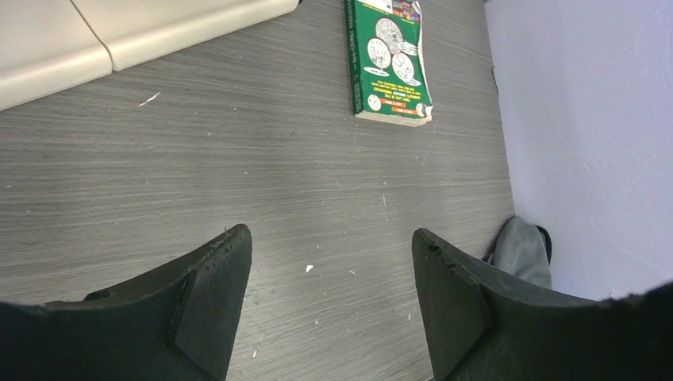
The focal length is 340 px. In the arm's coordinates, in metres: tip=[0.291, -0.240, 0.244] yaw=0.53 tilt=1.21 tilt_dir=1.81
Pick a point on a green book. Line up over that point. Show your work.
Green book: pixel (391, 95)
Spot straight below the gripper: (187, 255)
Error right in the image: about 0.244 m
Error up in the image: about 0.230 m
Image right, in the arm's axes = (cos(yaw), sin(yaw)) = (cos(0.53), sin(0.53)) = (0.863, 0.506)
Image up, in the arm's axes = (-sin(yaw), cos(yaw)) = (-0.506, 0.863)
Move = error right * image right + error up * image up = 0.244 * (0.863, 0.506) + 0.230 * (-0.506, 0.863) = (0.094, 0.322) m
New position = tip + move = (0.291, -0.240) + (0.094, 0.322) = (0.385, 0.082) m
Length of the move = sqrt(0.094^2 + 0.322^2) = 0.335 m
Lined up to begin with (within 0.02 m)? 0.335 >= 0.02, so no
